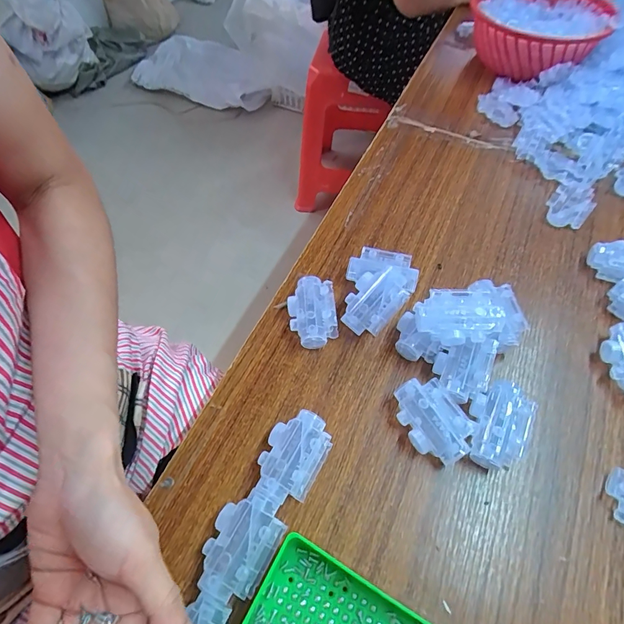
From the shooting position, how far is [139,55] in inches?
67.27

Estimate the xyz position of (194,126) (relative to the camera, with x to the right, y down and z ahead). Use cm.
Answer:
(-47.9, -75.4, 159.5)

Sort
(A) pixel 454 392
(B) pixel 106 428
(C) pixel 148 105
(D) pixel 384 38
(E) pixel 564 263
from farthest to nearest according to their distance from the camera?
(C) pixel 148 105 > (D) pixel 384 38 > (E) pixel 564 263 > (A) pixel 454 392 > (B) pixel 106 428

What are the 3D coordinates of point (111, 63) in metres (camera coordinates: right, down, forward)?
(-0.847, -1.048, 1.652)

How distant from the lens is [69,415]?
0.248 metres

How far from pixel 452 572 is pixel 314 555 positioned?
0.100 meters

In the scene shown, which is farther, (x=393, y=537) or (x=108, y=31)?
(x=108, y=31)

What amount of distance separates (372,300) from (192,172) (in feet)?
4.708

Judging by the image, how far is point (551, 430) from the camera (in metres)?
0.331

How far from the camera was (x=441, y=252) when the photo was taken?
1.391ft

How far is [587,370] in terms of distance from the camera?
35.4 cm

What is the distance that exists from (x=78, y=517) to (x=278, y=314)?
22.9 centimetres

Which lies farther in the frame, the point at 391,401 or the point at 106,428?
the point at 391,401

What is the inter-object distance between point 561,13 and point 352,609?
2.012 ft

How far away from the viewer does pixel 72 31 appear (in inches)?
53.97

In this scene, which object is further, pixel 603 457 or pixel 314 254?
pixel 314 254

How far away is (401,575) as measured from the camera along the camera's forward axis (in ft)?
0.924

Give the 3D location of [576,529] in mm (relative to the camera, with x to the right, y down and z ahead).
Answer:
(197, 162, 292)

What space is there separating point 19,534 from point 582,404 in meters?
0.496

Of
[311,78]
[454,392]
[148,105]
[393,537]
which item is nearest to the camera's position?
[393,537]

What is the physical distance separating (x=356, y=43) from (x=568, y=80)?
0.519m

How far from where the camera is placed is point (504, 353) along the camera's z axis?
361 mm

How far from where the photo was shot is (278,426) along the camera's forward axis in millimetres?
321
